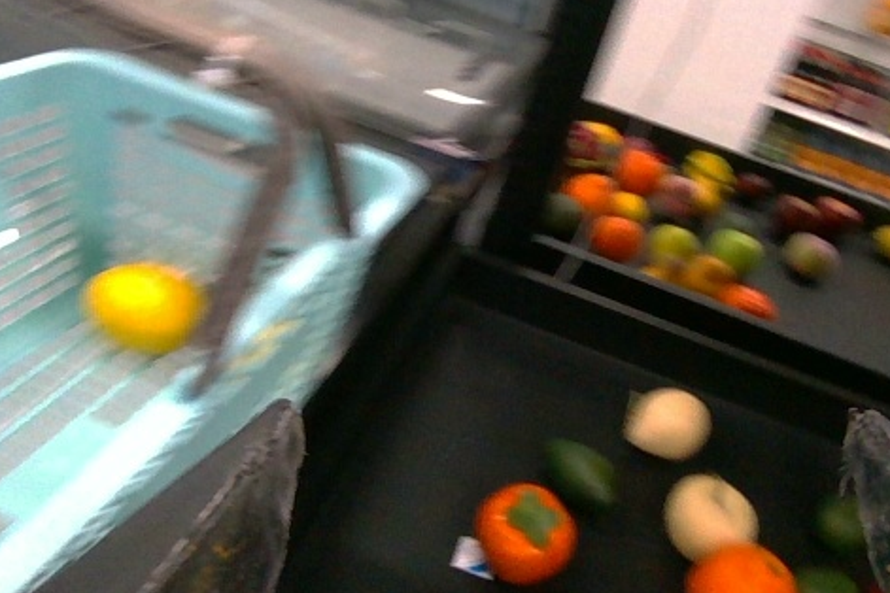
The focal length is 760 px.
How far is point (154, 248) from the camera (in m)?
0.58
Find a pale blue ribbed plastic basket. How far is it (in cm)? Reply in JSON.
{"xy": [17, 452], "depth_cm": 47.4}
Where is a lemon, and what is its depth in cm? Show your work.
Location: (142, 304)
Edges: (121, 347), (163, 262)
Span in the image = sqrt((163 - 121)^2 + (347 - 262)^2) = 95 px
Real span: about 6.8 cm
Distance from the camera = focal length * real span / span in the image = 760 * 6.8 / 95 = 54.4 cm
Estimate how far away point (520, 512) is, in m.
0.68
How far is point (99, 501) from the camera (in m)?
0.25
